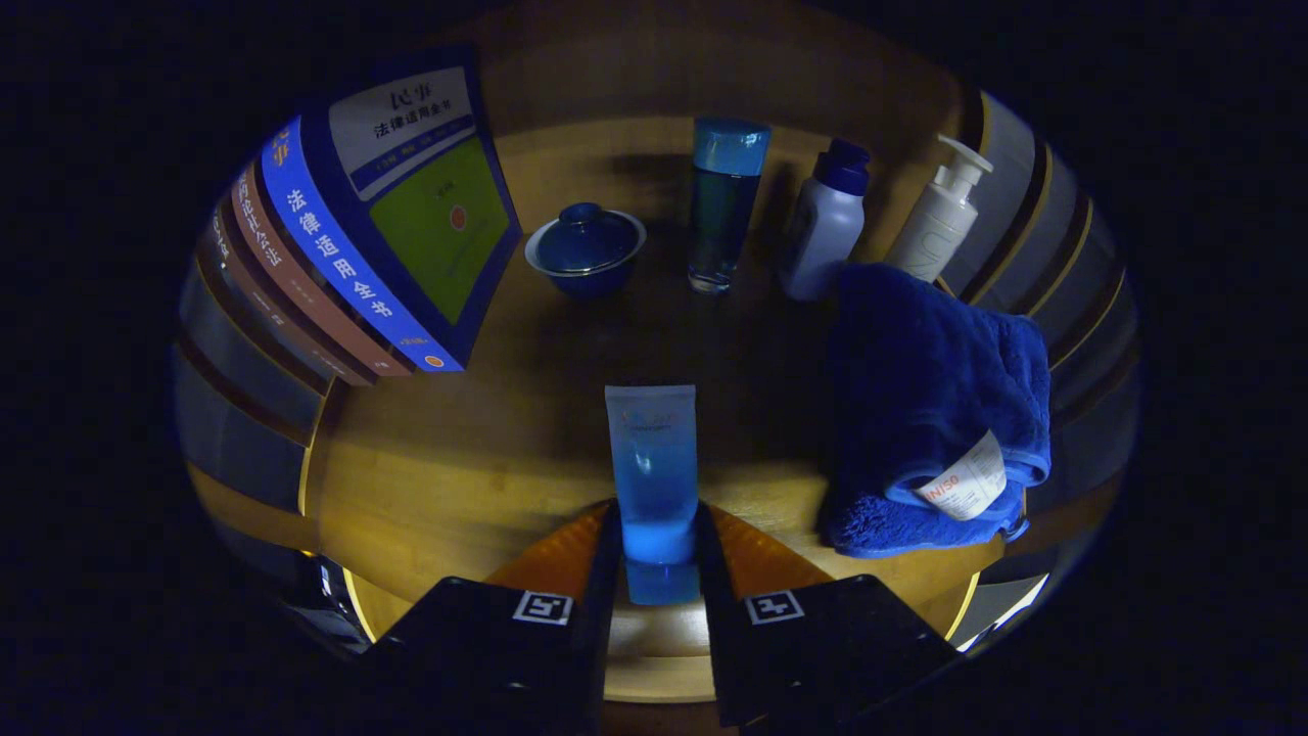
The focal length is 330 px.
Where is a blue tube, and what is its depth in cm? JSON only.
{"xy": [652, 470], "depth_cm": 12.4}
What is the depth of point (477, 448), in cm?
16.7
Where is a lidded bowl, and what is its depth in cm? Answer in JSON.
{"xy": [586, 248], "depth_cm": 17.4}
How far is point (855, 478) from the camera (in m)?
0.124
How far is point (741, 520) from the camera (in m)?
0.122
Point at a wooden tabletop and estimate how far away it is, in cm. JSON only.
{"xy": [461, 460], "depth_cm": 16.3}
